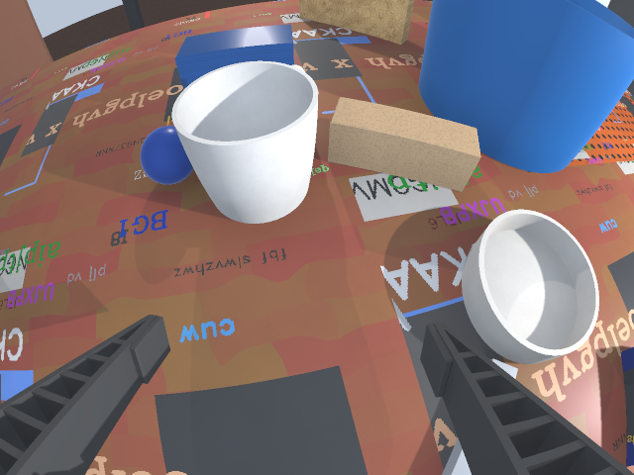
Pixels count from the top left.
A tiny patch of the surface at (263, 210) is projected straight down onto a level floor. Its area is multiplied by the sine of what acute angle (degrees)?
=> about 6 degrees
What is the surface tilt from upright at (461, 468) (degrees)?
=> about 89 degrees
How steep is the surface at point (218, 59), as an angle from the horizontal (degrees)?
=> about 90 degrees
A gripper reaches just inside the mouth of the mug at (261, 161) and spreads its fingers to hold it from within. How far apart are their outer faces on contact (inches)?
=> about 3 inches
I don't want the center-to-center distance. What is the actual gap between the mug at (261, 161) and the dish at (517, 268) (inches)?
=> about 4 inches
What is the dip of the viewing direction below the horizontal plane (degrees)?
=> about 59 degrees
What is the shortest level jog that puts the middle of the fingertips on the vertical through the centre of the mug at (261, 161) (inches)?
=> about 5 inches
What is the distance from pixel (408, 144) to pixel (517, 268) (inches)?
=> about 4 inches
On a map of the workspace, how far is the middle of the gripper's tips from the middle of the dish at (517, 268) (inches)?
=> about 6 inches
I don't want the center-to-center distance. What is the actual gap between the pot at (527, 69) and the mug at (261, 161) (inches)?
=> about 5 inches
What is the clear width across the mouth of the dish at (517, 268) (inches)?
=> about 4 inches
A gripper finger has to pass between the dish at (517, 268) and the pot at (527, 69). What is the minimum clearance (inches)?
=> about 3 inches
